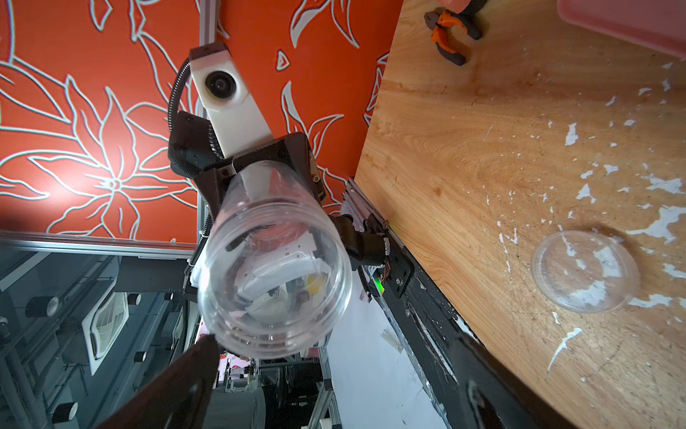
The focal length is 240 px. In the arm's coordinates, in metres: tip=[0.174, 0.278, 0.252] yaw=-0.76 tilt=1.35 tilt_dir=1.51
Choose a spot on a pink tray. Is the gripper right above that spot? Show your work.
Pink tray: at (613, 14)
Going straight down, the gripper lands at: (659, 334)
Offset right in the image ≈ 0.054 m, after correcting for the viewing angle (in raw pixels, the point is left of the landing spot)
Offset up in the image ≈ 0.238 m
Image right, in the arm's axes = (cos(yaw), sin(yaw)) = (cos(-0.76), sin(-0.76)) = (0.725, -0.689)
Image up, in the arm's axes = (-sin(yaw), cos(yaw)) = (0.689, 0.725)
Move = offset right × image right + offset up × image up = 0.054 × (0.725, -0.689) + 0.238 × (0.689, 0.725) = (0.203, 0.135) m
New position = tip + move = (0.174, 0.278) + (0.203, 0.135) = (0.377, 0.413) m
Length of the move = √(0.203² + 0.135²) = 0.244 m
Lined up (within 0.02 m)? 0.244 ≥ 0.02, so no
